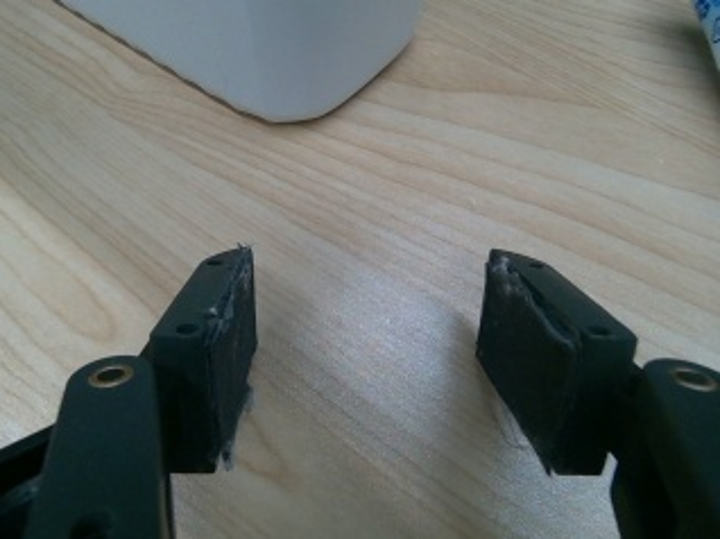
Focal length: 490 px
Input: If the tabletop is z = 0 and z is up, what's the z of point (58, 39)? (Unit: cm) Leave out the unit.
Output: 0.0
